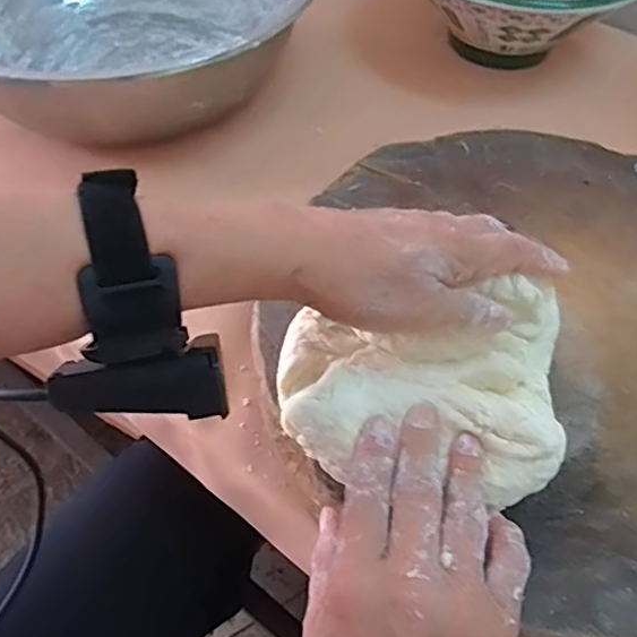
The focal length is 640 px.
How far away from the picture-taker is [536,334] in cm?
32.6

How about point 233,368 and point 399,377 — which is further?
point 233,368

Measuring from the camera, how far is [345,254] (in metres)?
0.27

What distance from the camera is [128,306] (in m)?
0.25

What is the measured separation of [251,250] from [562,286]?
223mm

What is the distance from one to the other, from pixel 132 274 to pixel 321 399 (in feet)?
0.36

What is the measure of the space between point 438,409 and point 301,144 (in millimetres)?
316

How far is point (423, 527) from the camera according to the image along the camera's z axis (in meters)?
0.25

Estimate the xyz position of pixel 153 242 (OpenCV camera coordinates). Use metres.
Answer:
(-0.063, -0.029, 0.246)

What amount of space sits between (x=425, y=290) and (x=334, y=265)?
0.139ft

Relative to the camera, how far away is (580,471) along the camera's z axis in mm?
324

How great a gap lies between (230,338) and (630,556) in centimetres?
25.7

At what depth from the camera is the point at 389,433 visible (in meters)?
0.29

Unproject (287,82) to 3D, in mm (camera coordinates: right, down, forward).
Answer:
(-27, -211, 576)

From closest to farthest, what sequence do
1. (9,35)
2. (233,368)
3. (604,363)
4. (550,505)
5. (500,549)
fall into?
(500,549) < (550,505) < (604,363) < (233,368) < (9,35)

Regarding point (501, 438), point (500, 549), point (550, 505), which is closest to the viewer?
point (500, 549)

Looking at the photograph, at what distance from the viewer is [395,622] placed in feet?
0.74

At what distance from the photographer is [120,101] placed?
1.511 feet

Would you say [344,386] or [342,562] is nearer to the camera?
[342,562]

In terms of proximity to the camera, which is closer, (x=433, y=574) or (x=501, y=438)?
(x=433, y=574)

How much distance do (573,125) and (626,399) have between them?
0.36 metres

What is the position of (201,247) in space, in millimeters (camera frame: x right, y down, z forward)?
(-45, -28, 251)

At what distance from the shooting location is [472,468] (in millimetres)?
280
